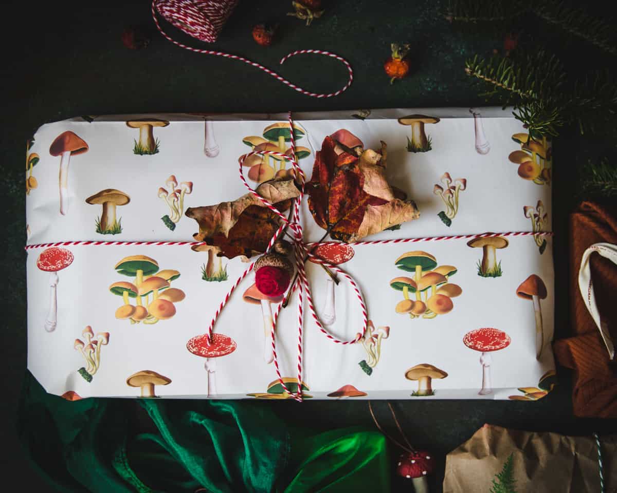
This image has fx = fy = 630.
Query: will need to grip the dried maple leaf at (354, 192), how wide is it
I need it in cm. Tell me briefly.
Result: About 6 centimetres across.
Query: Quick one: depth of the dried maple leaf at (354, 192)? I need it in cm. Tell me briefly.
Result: It's 39 centimetres away.
